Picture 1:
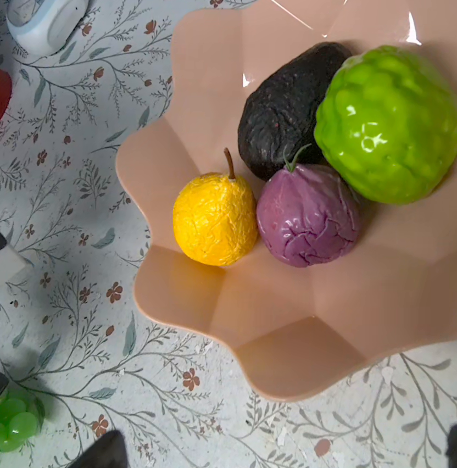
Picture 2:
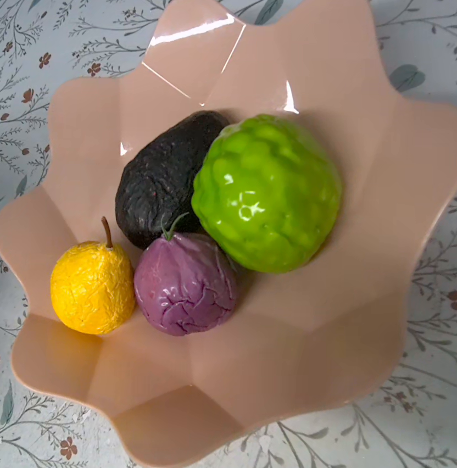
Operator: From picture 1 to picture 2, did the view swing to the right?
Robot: Yes
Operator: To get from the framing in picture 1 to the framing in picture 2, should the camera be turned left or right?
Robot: Right
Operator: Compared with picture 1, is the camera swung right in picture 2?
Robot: Yes
